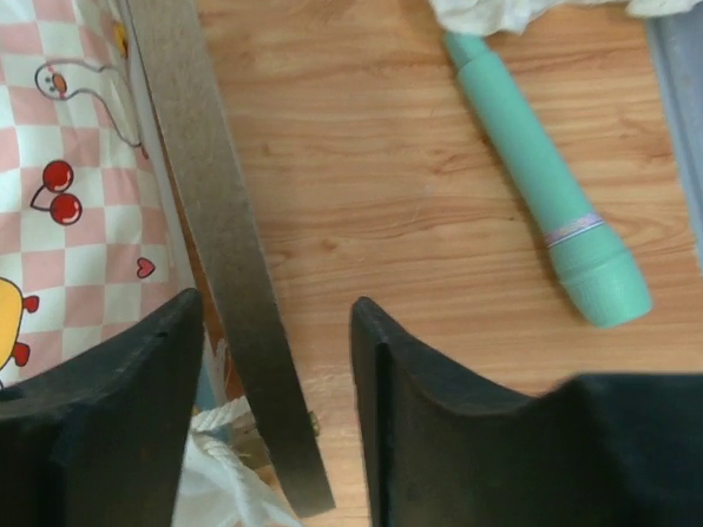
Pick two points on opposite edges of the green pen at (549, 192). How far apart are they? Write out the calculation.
Actual size ≈ 23.0 cm
Edges: (452, 33), (628, 321)
Size in pixels = √((628 − 452)² + (321 − 33)²) = 338 px
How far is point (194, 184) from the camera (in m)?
0.105
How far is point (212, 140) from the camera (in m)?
0.105
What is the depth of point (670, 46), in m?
0.413
